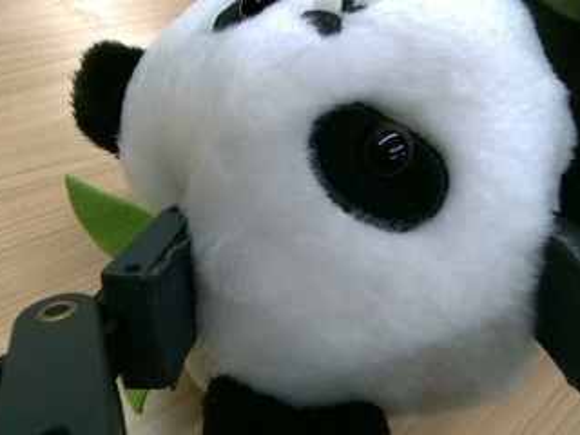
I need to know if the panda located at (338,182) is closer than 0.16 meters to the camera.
yes

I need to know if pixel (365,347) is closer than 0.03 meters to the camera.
no

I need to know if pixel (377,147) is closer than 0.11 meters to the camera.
yes

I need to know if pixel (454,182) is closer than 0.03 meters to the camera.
no

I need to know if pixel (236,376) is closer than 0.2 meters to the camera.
yes

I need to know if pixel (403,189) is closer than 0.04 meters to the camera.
no

